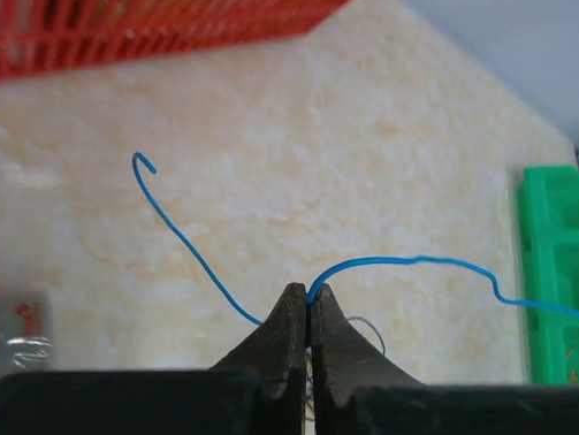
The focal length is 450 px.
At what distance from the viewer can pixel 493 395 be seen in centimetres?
3.2

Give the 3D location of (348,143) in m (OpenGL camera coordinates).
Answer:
(0.067, 0.084, -0.515)

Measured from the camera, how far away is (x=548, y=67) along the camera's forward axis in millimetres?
778

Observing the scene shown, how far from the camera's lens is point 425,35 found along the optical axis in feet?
2.28

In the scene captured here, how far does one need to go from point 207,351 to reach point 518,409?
0.34 m

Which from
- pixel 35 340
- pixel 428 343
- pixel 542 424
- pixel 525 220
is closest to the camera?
pixel 542 424

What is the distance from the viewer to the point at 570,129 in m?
0.91

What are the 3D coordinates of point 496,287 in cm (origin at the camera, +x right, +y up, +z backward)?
(27.5, -9.2, -58.1)

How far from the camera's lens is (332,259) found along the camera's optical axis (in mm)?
446

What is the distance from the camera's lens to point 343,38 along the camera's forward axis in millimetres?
572

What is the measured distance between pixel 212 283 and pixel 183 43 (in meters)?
0.21

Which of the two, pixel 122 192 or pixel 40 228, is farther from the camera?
pixel 122 192

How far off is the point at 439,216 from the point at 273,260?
0.27 m

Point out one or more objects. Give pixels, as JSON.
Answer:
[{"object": "thin blue wire", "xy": [405, 260]}]

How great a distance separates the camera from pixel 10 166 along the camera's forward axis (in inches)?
12.29

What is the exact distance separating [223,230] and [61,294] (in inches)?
5.30

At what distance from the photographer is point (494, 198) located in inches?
26.05

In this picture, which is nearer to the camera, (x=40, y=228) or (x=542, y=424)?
(x=542, y=424)
